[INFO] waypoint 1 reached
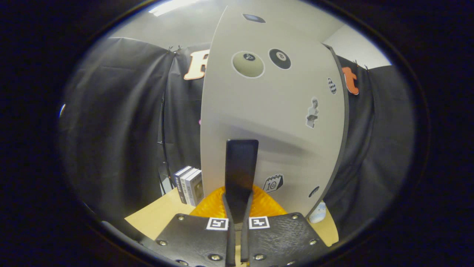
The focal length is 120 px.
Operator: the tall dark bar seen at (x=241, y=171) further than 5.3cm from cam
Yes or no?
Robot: yes
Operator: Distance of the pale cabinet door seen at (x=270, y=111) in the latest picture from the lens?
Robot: The pale cabinet door seen at (x=270, y=111) in the latest picture sits about 12.2cm away.
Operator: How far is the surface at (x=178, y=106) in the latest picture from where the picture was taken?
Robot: Its depth is about 71.4cm.
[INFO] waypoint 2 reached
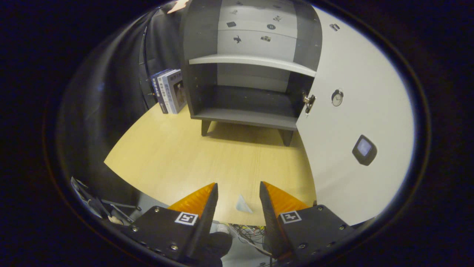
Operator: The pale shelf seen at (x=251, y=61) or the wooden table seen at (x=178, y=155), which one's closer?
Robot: Going with the pale shelf.
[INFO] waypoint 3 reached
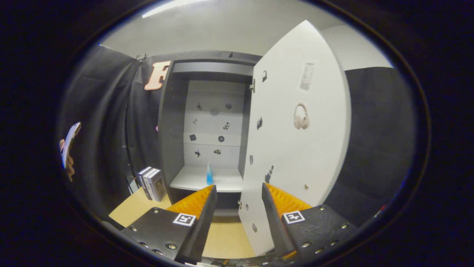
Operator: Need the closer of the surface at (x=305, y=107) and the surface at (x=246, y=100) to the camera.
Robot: I'd say the surface at (x=305, y=107).
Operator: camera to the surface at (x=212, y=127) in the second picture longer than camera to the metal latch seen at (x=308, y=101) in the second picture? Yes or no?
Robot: yes
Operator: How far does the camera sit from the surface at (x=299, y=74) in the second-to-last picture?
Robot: About 36.2cm.
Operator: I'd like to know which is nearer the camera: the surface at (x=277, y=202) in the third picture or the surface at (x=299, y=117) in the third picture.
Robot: It looks like the surface at (x=277, y=202) in the third picture is nearer.
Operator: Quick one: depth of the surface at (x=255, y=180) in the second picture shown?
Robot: Looks like 32.8cm.
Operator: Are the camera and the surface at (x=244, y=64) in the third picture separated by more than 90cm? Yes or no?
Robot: no
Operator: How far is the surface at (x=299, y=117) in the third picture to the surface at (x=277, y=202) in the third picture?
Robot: It's about 16.4cm.
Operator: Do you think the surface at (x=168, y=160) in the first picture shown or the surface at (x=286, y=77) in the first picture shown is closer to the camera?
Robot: The surface at (x=286, y=77) in the first picture shown is closer.
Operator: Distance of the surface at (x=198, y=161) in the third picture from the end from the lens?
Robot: Depth: 75.5cm.
